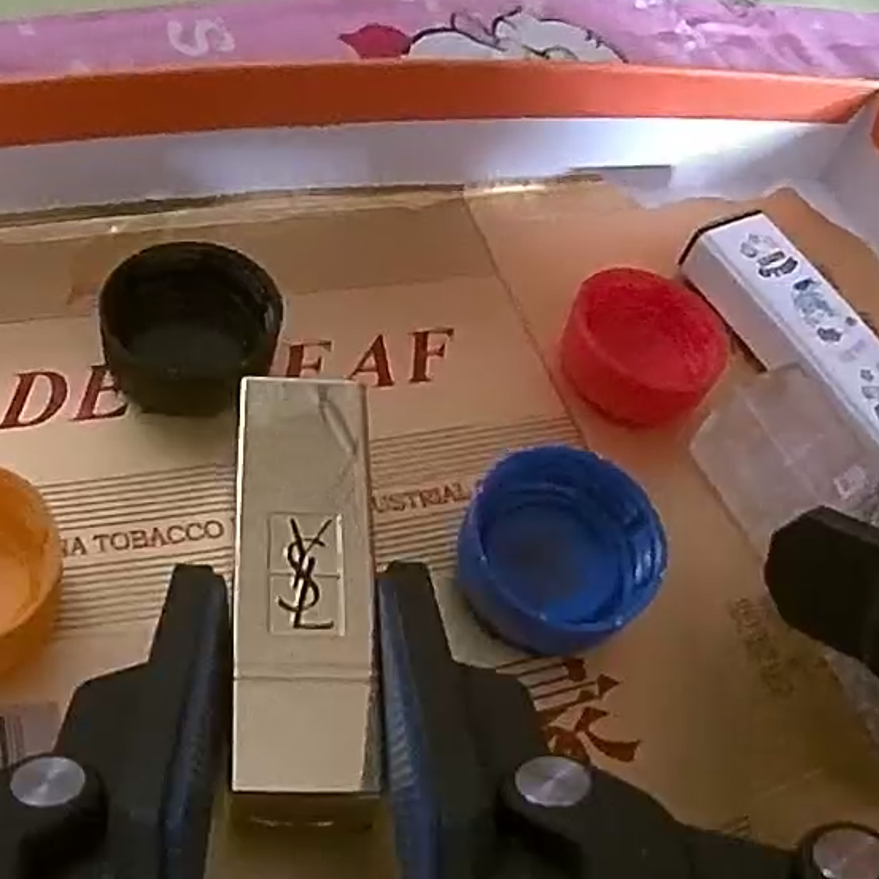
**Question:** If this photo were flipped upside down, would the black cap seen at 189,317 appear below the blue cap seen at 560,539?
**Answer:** Yes.

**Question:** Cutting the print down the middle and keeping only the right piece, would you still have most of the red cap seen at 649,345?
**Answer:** Yes.

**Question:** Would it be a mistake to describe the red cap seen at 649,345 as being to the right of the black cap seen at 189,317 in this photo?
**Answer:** No.

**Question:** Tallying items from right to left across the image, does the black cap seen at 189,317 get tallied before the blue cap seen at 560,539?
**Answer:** No.

